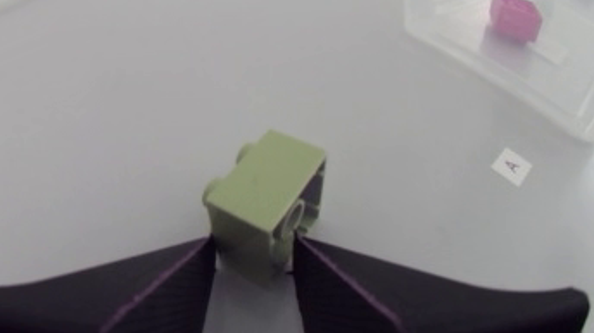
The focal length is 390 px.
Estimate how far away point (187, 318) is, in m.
0.078
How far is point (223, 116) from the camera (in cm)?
16.9
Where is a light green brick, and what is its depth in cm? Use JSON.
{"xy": [270, 197], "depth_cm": 9.4}
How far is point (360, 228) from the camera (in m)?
0.124
